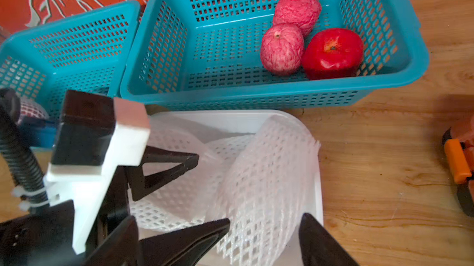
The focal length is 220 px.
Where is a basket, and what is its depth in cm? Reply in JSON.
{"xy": [193, 64], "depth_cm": 42.7}
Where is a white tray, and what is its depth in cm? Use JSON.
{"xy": [210, 125], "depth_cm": 30.1}
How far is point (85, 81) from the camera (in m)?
0.496
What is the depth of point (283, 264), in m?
0.203
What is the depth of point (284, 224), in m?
0.198
